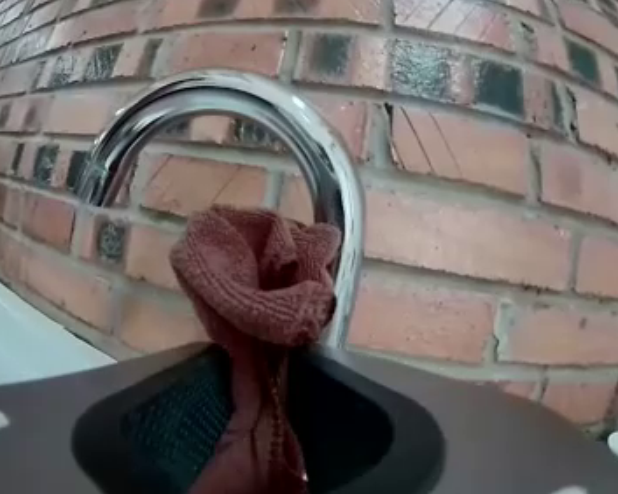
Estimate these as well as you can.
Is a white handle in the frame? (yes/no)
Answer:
no
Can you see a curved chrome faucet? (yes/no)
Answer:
yes
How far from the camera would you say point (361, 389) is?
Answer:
~71 mm
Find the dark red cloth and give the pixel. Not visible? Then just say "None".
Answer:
(256, 345)
